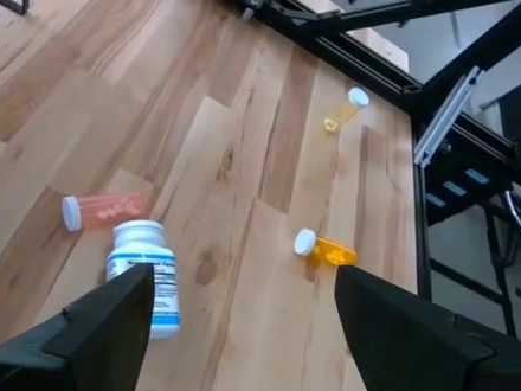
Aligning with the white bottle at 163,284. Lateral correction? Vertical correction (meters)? 0.050 m to the left and 0.086 m down to line up with the white bottle at 163,284.
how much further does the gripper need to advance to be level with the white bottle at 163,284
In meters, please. About 0.147 m, forward only.
